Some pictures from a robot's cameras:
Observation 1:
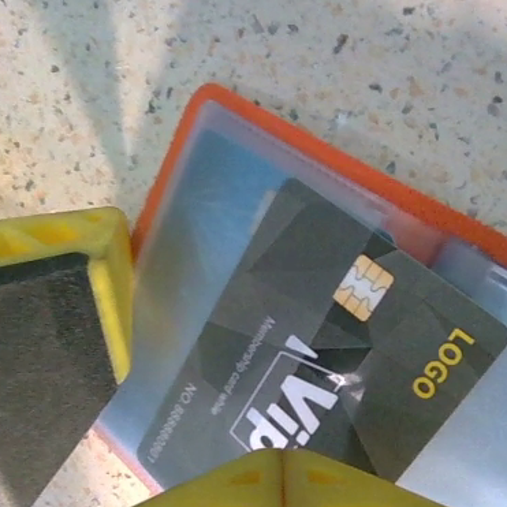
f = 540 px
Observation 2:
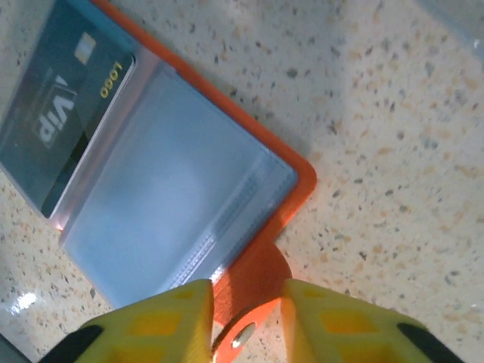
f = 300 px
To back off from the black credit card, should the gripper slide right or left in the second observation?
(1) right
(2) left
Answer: 1
